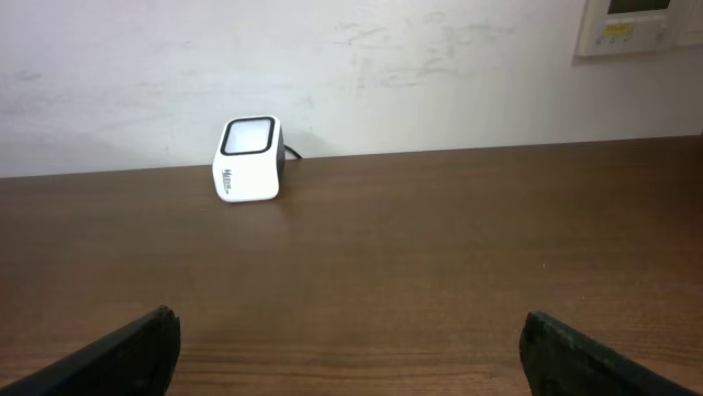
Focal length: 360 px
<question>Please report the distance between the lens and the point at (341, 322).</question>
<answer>0.311 meters</answer>
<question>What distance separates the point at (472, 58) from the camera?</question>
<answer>0.552 meters</answer>
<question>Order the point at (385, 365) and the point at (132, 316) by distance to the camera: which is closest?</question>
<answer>the point at (385, 365)</answer>
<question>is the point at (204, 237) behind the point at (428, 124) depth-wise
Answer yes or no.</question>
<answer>no</answer>
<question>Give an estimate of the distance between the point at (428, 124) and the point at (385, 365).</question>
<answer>0.432 meters</answer>
